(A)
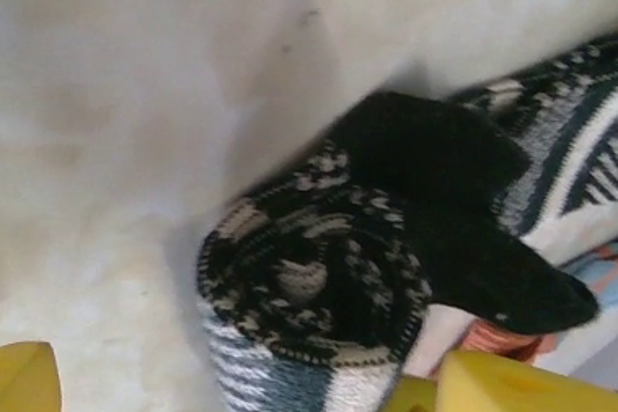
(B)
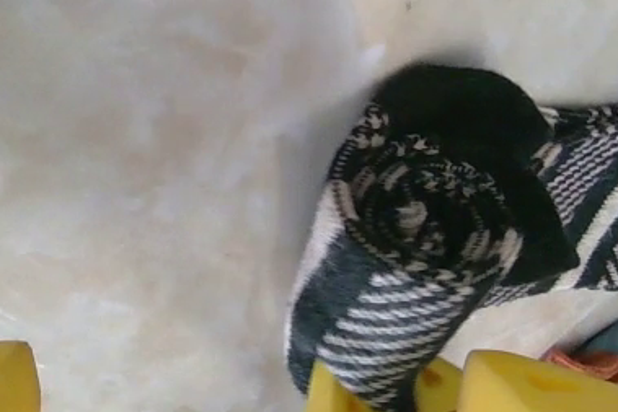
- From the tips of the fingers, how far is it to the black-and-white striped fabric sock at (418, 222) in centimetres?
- 5.3 cm
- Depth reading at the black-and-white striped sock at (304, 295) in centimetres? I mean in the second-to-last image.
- 11.3 cm
